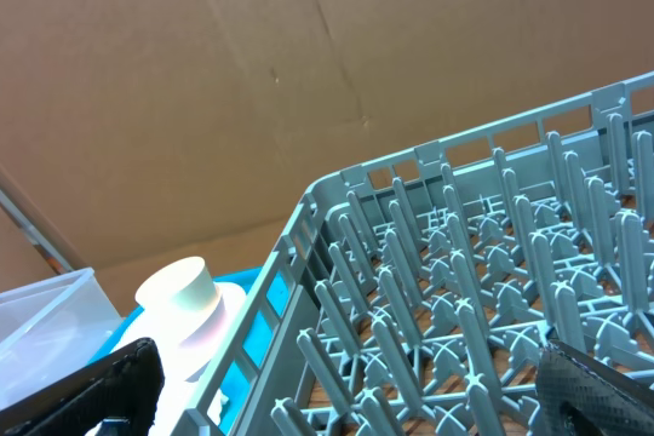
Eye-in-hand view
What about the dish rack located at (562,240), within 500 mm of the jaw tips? Yes
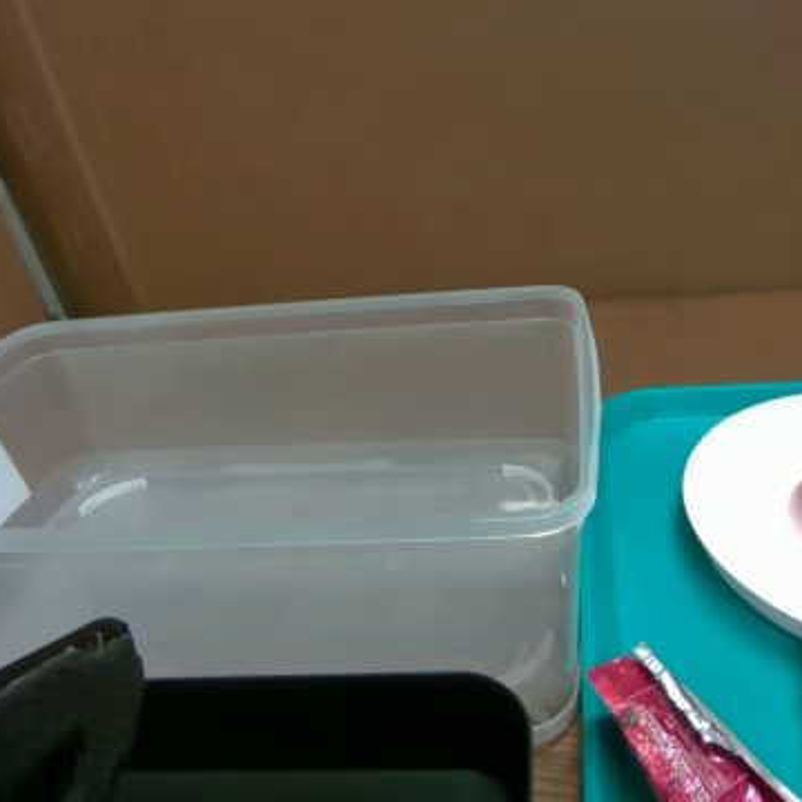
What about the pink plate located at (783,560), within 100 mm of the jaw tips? No
